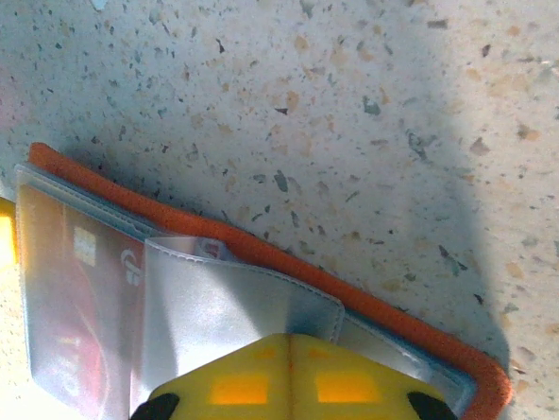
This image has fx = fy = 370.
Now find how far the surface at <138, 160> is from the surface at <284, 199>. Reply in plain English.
Around 4.9 cm.
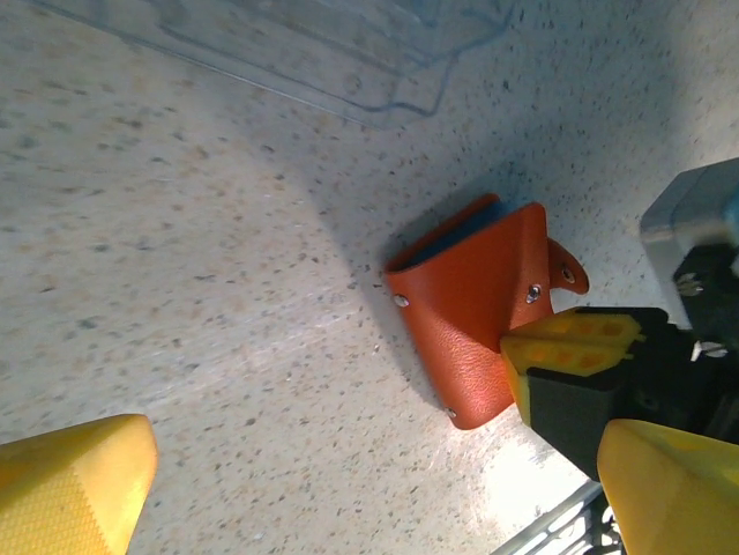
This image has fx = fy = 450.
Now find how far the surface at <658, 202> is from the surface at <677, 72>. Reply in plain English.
Around 17.1 cm.
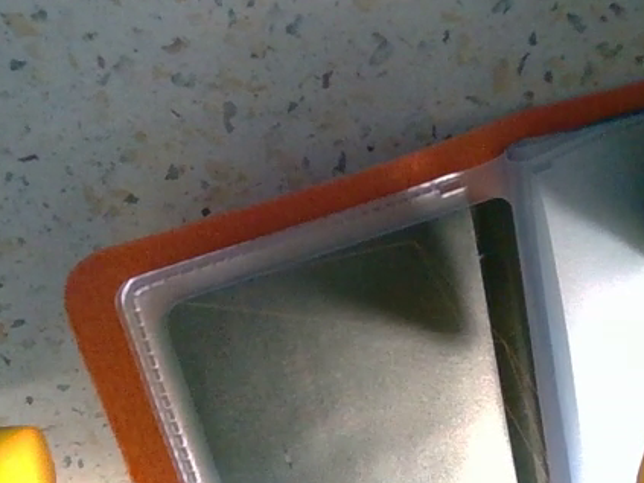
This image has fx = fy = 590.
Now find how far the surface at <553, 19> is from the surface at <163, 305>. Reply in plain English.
Around 8.0 cm.
